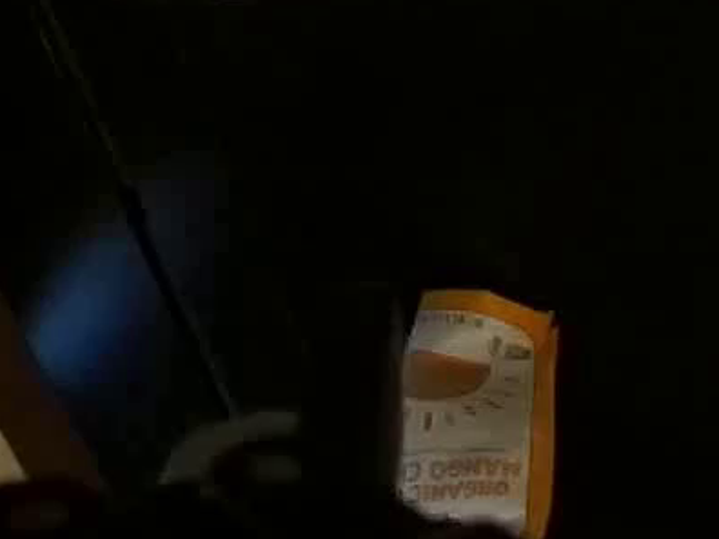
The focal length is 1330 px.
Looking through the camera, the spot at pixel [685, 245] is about seventy-six centimetres away.
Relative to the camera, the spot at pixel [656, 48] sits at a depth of sixty-eight centimetres.
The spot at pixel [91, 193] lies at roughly eighty-five centimetres from the camera.
